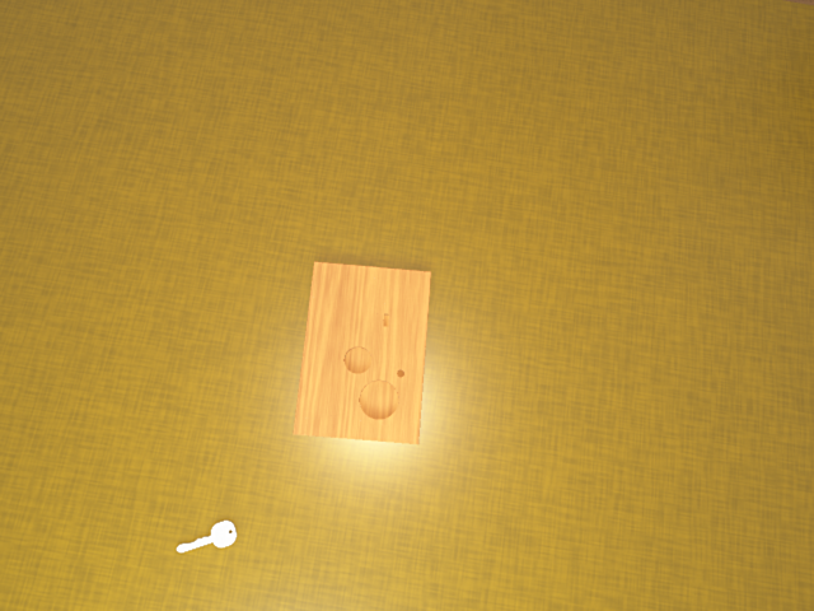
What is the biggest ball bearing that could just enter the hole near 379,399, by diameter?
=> 3.8 cm
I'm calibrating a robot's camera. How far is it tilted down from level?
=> 76 deg
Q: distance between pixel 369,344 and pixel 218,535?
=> 22.3 cm
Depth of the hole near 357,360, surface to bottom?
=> 0.5 cm
